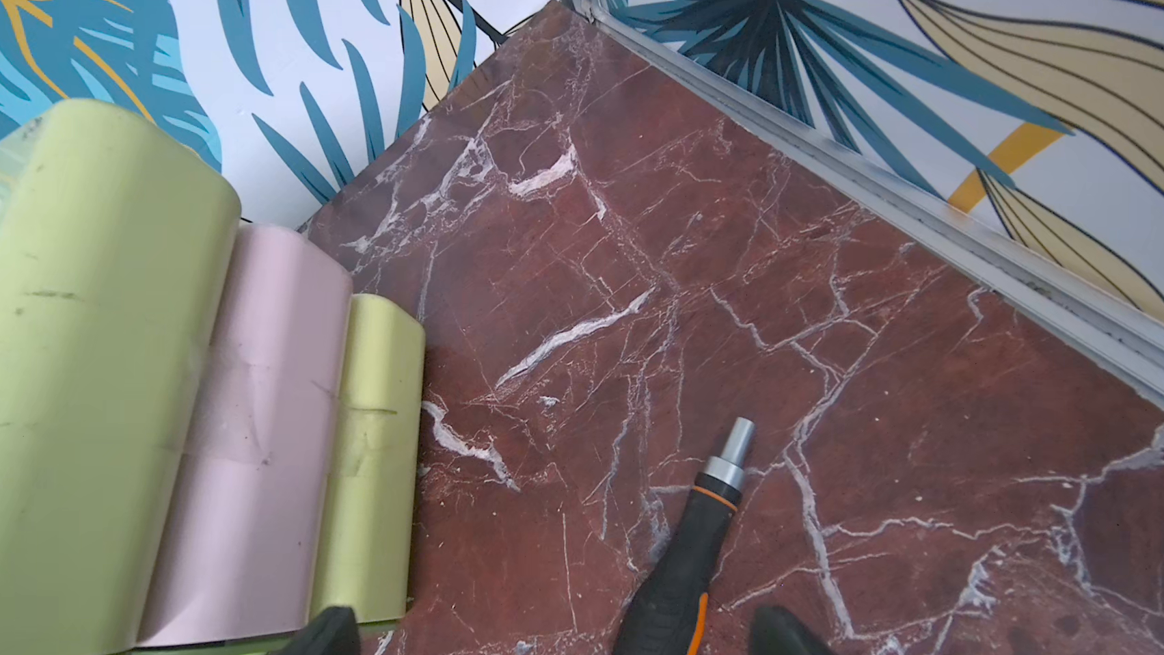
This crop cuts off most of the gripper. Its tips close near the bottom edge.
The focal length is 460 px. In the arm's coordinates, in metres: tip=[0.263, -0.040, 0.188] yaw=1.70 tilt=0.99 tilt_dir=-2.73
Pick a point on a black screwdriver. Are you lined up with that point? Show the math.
Black screwdriver: pixel (659, 636)
Where the gripper would land, going straight down: (673, 623)
Error right in the image ≈ -0.007 m
Error up in the image ≈ -0.004 m
Image right, in the arm's axes = (cos(yaw), sin(yaw)) = (cos(1.70), sin(1.70)) = (-0.129, 0.992)
Image up, in the arm's axes = (-sin(yaw), cos(yaw)) = (-0.992, -0.129)
Move = error right × image right + error up × image up = -0.007 × (-0.129, 0.992) + (-0.004) × (-0.992, -0.129) = (0.005, -0.006) m
Goal = tip + move = (0.263, -0.040) + (0.005, -0.006) = (0.268, -0.046) m
Length of the move = √(0.005² + (-0.006)²) = 0.008 m
Lined up (within 0.02 m)? 0.008 < 0.02, so yes
